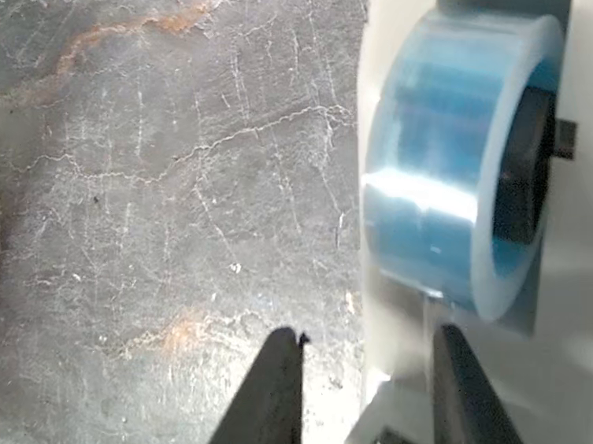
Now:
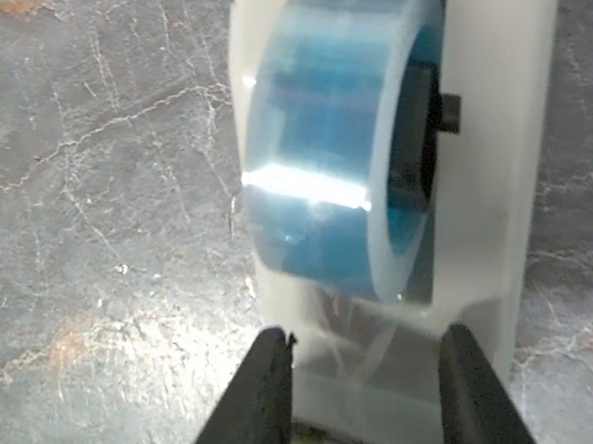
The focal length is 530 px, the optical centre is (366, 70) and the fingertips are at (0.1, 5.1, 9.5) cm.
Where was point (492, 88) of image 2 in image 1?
out of view
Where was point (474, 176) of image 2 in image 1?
[586, 202]
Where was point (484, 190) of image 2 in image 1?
out of view
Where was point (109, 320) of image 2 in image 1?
[219, 314]
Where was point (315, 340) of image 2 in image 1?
[411, 357]
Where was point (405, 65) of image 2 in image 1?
[522, 91]
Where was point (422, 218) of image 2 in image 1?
[529, 248]
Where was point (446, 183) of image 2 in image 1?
[556, 208]
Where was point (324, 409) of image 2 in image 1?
[416, 426]
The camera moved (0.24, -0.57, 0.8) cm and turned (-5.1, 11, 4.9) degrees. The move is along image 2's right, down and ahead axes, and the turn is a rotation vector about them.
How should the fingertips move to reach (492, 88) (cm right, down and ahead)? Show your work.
Same point in image 1: out of view, so can't triangulate
Depth: about 7.9 cm
Right of the camera = (x - centre x) * depth / focal length = (492 - 366) * 7.9 / 530 = 1.9 cm
Down from the camera = (y - centre y) * depth / focal length = (88 - 70) * 7.9 / 530 = 0.3 cm
From the fingertips = (right, down, depth) - fingertips = (1.9, 0.3, 7.9) - (0.1, 5.1, 9.5) = (1.8, -4.8, -1.6) cm
Between the fingers? no
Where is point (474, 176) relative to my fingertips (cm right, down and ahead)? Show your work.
Same point in image 1: (586, 202)
Lens distortion: small
Without the rotation = (586, 202) rotated by (5.1, -11, -4.9) degrees = (479, 133)
Shift in y = 133 - 176 = -43 px
Pixels from centre = 133 - 70 = 63 px
Depth = (focal length * move down - pixels from centre * move ahead) / shift = (530 * (-0.57) - 63 * 0.8) / (-43) = (-302.1 - 50.4) / (-43) = -352.5 / (-43) = 8.2 cm
Right of the camera = (x - centre x) * depth / focal length = (474 - 366) * 8.2 / 530 = 1.7 cm
Down from the camera = (y - centre y) * depth / focal length = (176 - 70) * 8.2 / 530 = 1.6 cm
From the fingertips = (right, down, depth) - fingertips = (1.7, 1.6, 8.2) - (0.1, 5.1, 9.5) = (1.6, -3.5, -1.3) cm
Between the fingers? no
